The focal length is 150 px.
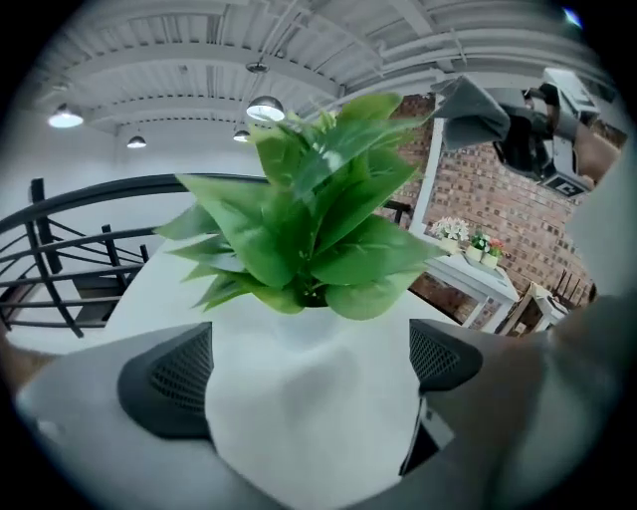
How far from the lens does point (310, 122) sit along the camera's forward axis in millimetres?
2736

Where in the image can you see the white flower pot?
[310, 399]

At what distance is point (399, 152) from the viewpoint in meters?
1.46
